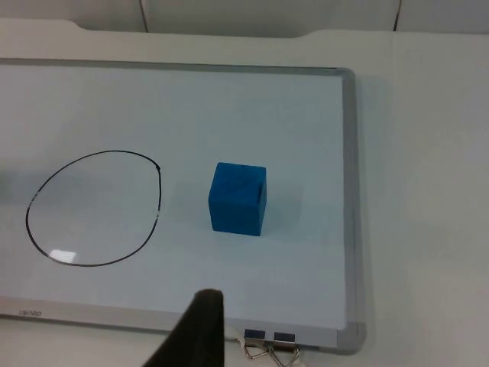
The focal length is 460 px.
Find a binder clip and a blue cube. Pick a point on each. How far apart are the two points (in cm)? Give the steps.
Binder clip: pixel (267, 344), depth ≈ 39.7 cm
Blue cube: pixel (238, 198), depth ≈ 43.1 cm
Gap across the image ≈ 12.6 cm
Depth gap = 43.1 - 39.7 = 3.4 cm
Straight-line distance = √(gap across the image² + depth gap²) = √(12.6² + 3.4²) = 13.1 cm
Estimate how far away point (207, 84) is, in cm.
63.0
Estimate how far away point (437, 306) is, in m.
0.417
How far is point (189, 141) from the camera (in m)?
0.560
